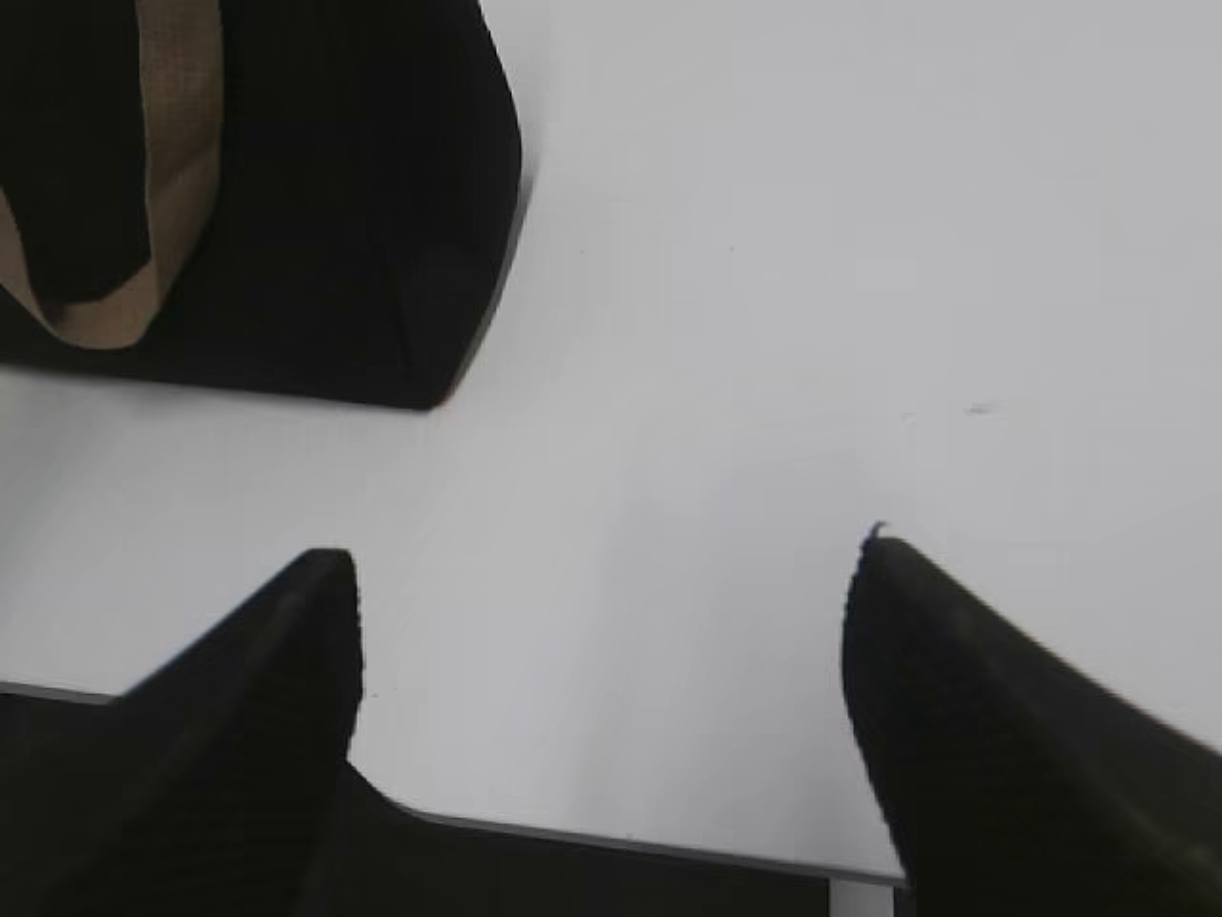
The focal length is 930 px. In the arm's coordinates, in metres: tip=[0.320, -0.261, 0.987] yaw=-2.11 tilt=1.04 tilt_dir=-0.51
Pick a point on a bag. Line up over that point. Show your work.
Bag: pixel (287, 190)
Going straight down, the gripper lands at: (633, 902)
Error right in the picture ≈ -0.115 m
Error up in the picture ≈ 0.214 m
Picture right, in the arm's axes = (cos(yaw), sin(yaw)) = (cos(-2.11), sin(-2.11)) = (-0.513, -0.858)
Picture up, in the arm's axes = (-sin(yaw), cos(yaw)) = (0.858, -0.513)
Move = error right * picture right + error up * picture up = -0.115 * (-0.513, -0.858) + 0.214 * (0.858, -0.513) = (0.243, -0.011) m
Goal = tip + move = (0.320, -0.261) + (0.243, -0.011) = (0.563, -0.272) m
Distance to move = sqrt(0.243^2 + (-0.011)^2) = 0.243 m
Lined up already (within 0.02 m)? 0.243 >= 0.02, so no
